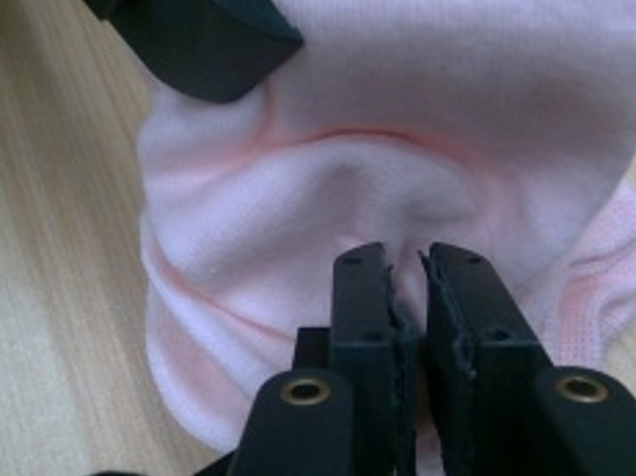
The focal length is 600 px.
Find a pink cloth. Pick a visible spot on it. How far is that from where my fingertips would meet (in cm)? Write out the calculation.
Where the fingertips would meet: pixel (401, 287), depth ~ 11.2 cm
Pink cloth: pixel (447, 122), depth ~ 7.8 cm
Ahead = object depth - fingertip depth = 7.8 - 11.2 = -3.4 cm
Right of the fingertips ~ 0.3 cm
Down from the fingertips ~ -2.4 cm
Total distance = sqrt(ahead**2 + right**2 + down**2) = sqrt((-3.4)**2 + 0.3**2 + (-2.4)**2) = 4.2 cm
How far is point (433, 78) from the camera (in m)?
0.073
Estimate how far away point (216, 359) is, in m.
0.098
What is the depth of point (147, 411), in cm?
10.8
